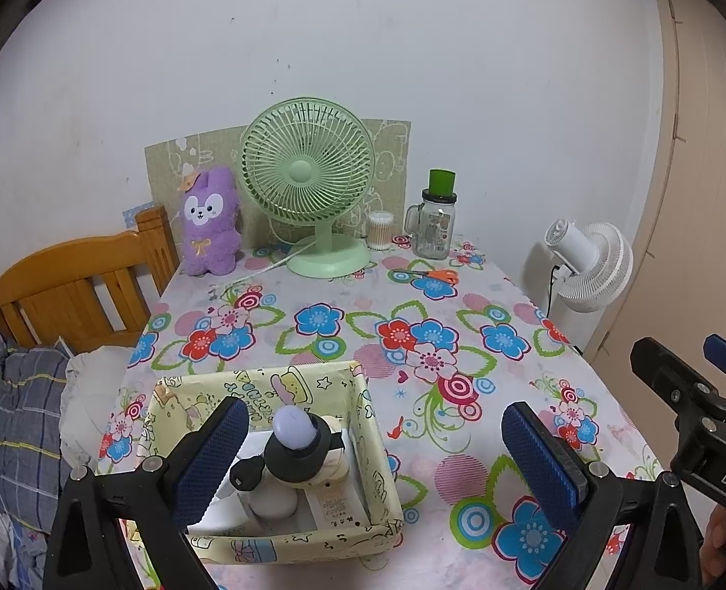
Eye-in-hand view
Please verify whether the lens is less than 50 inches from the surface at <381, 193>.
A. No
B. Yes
B. Yes
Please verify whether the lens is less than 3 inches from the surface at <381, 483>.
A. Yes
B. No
B. No
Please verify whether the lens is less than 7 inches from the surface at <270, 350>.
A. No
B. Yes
A. No
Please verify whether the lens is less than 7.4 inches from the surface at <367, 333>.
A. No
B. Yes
A. No
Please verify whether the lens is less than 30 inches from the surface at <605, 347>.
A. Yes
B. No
B. No
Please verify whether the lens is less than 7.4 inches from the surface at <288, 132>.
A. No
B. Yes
A. No
